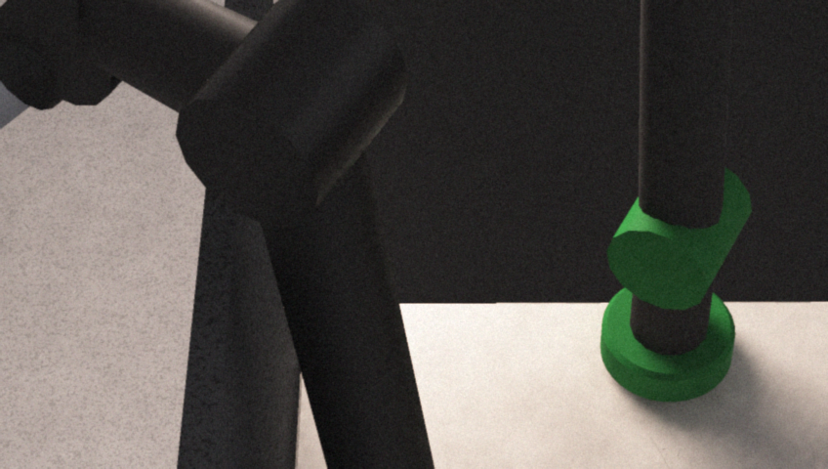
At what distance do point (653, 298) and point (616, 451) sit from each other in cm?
13.0

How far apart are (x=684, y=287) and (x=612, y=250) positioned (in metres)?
0.060

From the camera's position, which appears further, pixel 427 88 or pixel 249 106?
pixel 427 88

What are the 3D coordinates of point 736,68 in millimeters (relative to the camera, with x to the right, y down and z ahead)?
(298, -153, 1918)

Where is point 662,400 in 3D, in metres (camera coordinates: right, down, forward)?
(0.194, 0.129, 1.621)

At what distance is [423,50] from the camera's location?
1.904 metres

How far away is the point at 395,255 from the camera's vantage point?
2121 millimetres

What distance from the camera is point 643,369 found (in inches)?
63.20

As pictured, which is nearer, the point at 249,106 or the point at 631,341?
the point at 249,106

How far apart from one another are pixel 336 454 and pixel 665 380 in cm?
41.7

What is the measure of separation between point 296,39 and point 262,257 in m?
0.320

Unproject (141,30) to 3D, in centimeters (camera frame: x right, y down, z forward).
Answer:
(-15.7, -11.7, 119.3)

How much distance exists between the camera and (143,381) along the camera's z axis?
8.366 feet

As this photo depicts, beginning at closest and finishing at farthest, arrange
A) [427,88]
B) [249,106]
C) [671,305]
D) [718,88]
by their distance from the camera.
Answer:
1. [249,106]
2. [718,88]
3. [671,305]
4. [427,88]

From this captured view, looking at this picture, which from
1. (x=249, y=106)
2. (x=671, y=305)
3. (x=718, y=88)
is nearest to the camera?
(x=249, y=106)

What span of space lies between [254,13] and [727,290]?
0.955 meters

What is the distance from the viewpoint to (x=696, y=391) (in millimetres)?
1617

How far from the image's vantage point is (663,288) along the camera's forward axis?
5.038 feet

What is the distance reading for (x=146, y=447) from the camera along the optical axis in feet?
8.149

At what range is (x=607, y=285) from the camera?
2.153 metres

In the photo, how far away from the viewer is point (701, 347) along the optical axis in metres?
1.618

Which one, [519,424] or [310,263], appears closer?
[310,263]

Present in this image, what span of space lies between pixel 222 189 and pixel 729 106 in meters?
0.948
